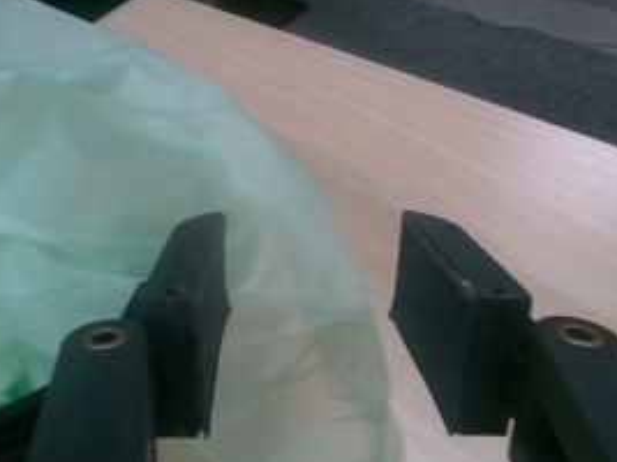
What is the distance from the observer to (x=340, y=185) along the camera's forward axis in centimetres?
33.3

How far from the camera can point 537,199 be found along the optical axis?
0.31 m

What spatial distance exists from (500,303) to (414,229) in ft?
0.08

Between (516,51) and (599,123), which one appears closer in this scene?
(599,123)

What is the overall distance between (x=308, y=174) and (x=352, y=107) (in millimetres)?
74

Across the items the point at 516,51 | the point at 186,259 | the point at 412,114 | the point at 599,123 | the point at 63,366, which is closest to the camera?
the point at 63,366

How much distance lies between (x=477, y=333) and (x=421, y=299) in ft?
0.06

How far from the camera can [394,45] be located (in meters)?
1.46

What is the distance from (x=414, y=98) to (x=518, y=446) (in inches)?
13.14

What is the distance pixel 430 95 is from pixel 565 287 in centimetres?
17.1

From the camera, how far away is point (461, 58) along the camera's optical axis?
1391mm

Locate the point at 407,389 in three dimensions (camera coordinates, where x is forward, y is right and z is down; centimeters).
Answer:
(25.3, 4.8, 7.8)

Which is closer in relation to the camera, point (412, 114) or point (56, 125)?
point (56, 125)

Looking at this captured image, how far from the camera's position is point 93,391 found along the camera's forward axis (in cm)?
5.6

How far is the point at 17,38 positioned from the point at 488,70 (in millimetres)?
1360

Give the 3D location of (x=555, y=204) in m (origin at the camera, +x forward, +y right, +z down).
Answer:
(0.311, 0.146, -0.016)

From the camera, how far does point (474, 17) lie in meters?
1.50

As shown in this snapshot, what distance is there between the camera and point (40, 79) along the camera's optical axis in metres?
0.16

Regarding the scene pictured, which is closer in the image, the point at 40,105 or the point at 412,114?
the point at 40,105

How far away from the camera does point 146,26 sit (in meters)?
0.48

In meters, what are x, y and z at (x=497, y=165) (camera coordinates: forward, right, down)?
(0.332, 0.121, -0.043)

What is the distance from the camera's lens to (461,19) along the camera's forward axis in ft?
4.91

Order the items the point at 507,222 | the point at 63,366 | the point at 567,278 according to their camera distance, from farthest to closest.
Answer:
the point at 507,222
the point at 567,278
the point at 63,366
